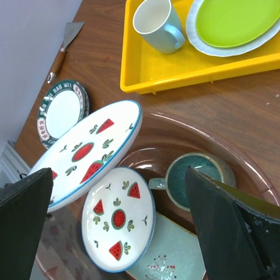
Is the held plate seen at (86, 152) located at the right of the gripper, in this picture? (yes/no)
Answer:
no
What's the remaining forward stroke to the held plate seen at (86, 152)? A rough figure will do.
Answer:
Looks like 9 cm.
